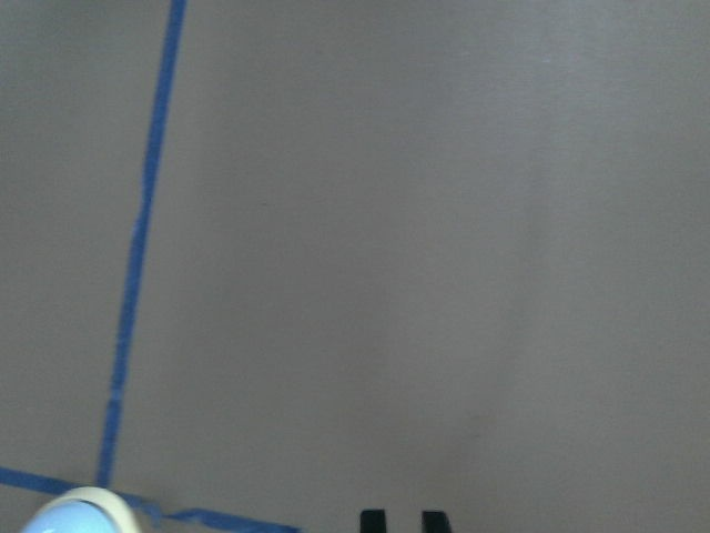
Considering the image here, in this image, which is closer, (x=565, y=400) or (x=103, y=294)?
(x=565, y=400)

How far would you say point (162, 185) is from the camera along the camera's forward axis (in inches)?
12.06

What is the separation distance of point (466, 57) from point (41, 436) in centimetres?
33.9

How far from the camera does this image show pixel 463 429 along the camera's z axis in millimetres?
282

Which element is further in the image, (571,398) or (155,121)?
(155,121)

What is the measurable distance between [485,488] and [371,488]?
6.3cm

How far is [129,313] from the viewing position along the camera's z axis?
30.7 centimetres

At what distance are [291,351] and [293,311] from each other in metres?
0.023

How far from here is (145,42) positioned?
0.312 meters

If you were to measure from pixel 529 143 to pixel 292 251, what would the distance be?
0.147 meters

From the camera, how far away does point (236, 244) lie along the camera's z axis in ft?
0.985

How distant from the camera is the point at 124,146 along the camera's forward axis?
310 mm

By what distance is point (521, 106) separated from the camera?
28.7cm

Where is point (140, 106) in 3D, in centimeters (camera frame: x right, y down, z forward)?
(-13.0, -9.6, 31.0)

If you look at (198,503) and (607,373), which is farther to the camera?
(198,503)

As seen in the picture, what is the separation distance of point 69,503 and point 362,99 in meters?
0.282

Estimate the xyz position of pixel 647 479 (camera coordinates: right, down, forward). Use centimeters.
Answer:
(15.5, 11.4, 27.1)

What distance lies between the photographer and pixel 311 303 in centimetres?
29.5

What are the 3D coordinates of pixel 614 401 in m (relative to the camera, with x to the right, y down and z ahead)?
(0.139, 0.073, 0.274)

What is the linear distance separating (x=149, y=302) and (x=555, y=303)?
0.767 ft

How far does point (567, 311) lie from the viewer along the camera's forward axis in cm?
27.9
